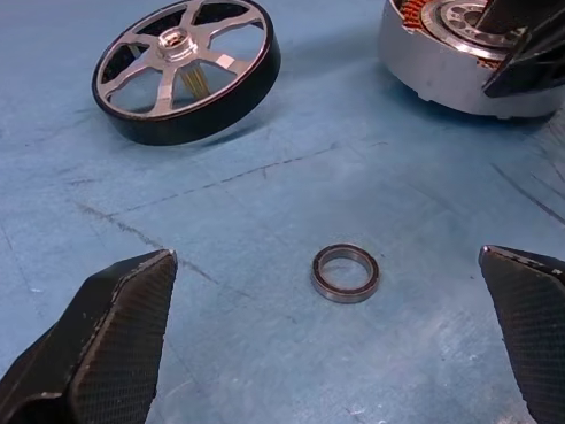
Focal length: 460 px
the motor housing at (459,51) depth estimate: 0.173 m
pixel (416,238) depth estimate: 0.148 m
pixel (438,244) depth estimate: 0.145 m
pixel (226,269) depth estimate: 0.142 m
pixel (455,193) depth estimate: 0.162 m
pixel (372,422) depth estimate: 0.105 m
